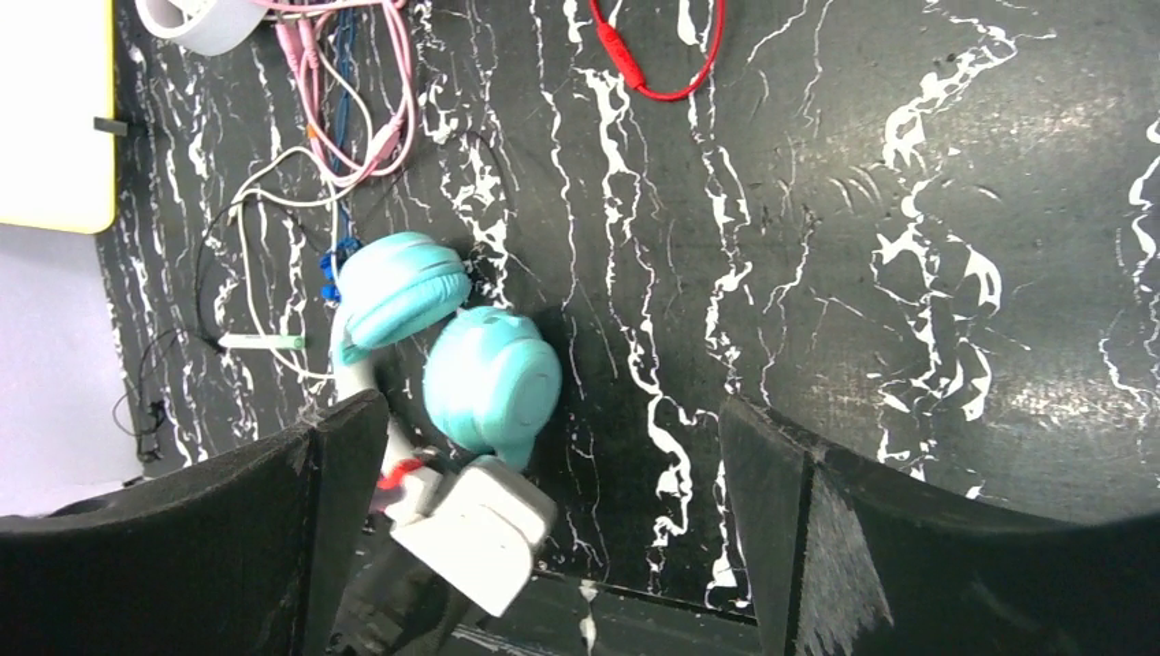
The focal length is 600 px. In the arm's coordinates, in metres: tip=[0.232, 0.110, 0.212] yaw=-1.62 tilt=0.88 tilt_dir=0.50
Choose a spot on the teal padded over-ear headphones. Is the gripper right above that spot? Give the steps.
Teal padded over-ear headphones: pixel (493, 375)
Spot straight below the gripper: (762, 317)
Error right in the picture ≈ -0.133 m
Error up in the picture ≈ -0.034 m
Picture right, in the arm's axes = (cos(yaw), sin(yaw)) = (cos(-1.62), sin(-1.62)) = (-0.049, -0.999)
Picture up, in the arm's axes = (-sin(yaw), cos(yaw)) = (0.999, -0.049)
Move = error right · picture right + error up · picture up = -0.133 · (-0.049, -0.999) + (-0.034) · (0.999, -0.049) = (-0.027, 0.135) m
Goal = tip + move = (0.232, 0.110) + (-0.027, 0.135) = (0.205, 0.245) m
Distance to move = √((-0.027)² + 0.135²) = 0.138 m
Lined up (within 0.02 m)? 0.138 ≥ 0.02, so no
